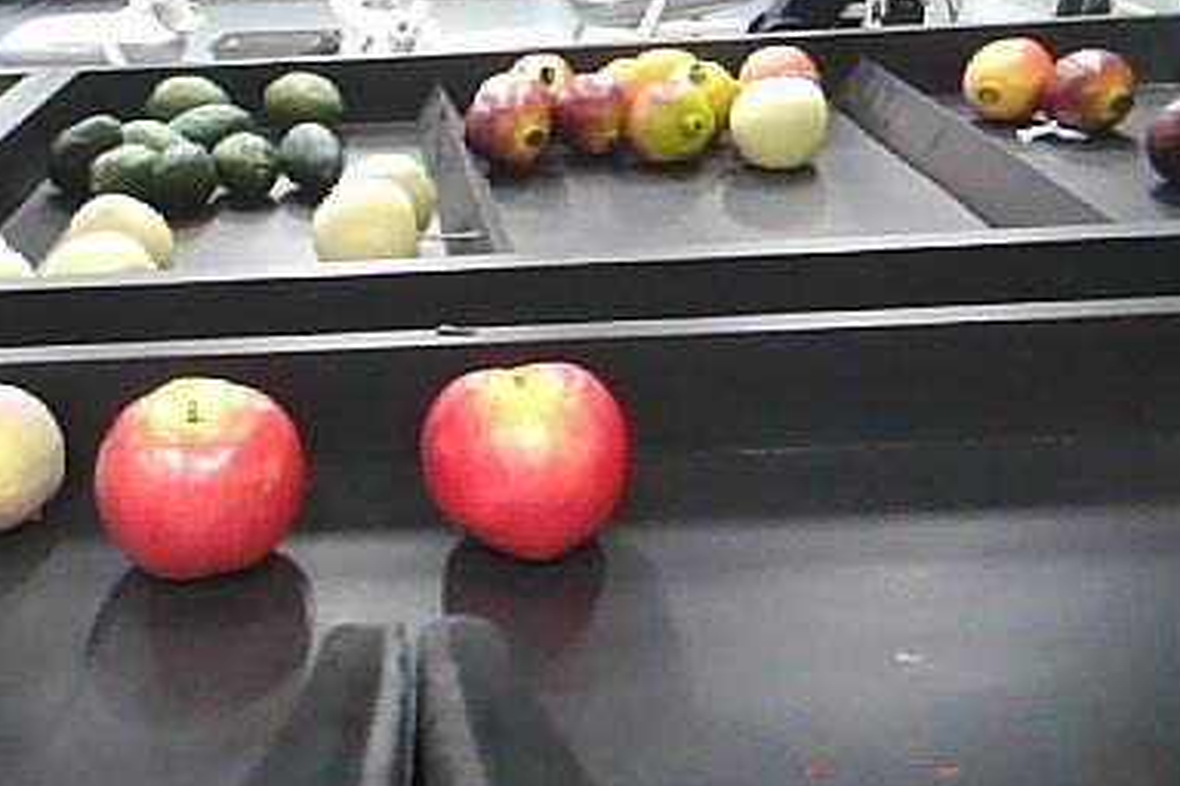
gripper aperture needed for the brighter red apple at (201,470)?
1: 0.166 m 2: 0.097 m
2
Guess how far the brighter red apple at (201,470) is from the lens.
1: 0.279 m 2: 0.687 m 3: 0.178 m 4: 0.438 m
2
